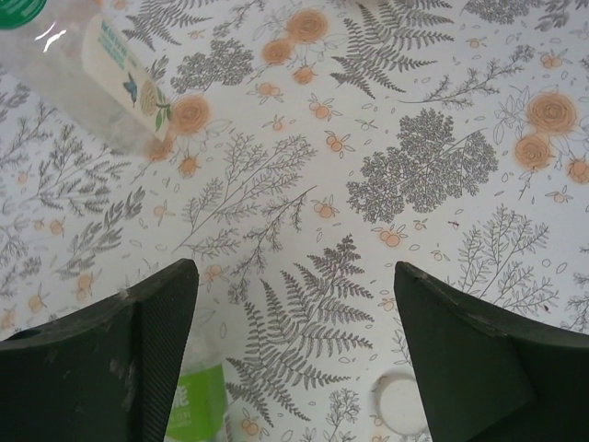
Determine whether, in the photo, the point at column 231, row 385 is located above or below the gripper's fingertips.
The point at column 231, row 385 appears below the gripper's fingertips in the photo.
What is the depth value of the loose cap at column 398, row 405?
It's roughly 25.5 centimeters from the lens.
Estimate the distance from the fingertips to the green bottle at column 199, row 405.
14.3 centimeters.
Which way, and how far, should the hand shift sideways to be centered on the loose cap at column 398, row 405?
It's 7.5 centimeters right.
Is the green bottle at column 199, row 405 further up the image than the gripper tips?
No.
